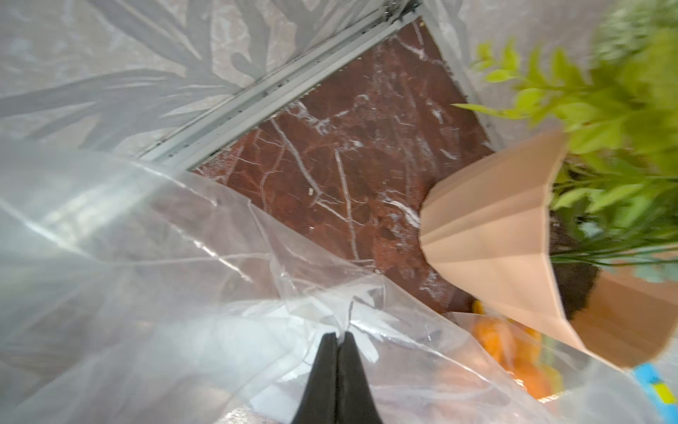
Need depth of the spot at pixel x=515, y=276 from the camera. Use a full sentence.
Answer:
The camera sees the spot at pixel x=515, y=276 at a depth of 19.2 centimeters.
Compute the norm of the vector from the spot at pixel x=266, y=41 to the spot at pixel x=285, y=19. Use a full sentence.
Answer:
From the spot at pixel x=266, y=41 to the spot at pixel x=285, y=19 it is 3.1 centimeters.
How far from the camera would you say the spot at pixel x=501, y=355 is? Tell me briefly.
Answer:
The depth of the spot at pixel x=501, y=355 is 28.0 centimeters.
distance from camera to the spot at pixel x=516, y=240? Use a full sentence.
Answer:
The spot at pixel x=516, y=240 is at a depth of 18.6 centimeters.
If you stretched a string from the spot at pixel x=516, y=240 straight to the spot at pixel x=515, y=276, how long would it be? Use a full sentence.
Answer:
Taking depth into account, the spot at pixel x=516, y=240 and the spot at pixel x=515, y=276 are 2.9 centimeters apart.
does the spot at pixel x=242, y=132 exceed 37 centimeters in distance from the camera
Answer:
no
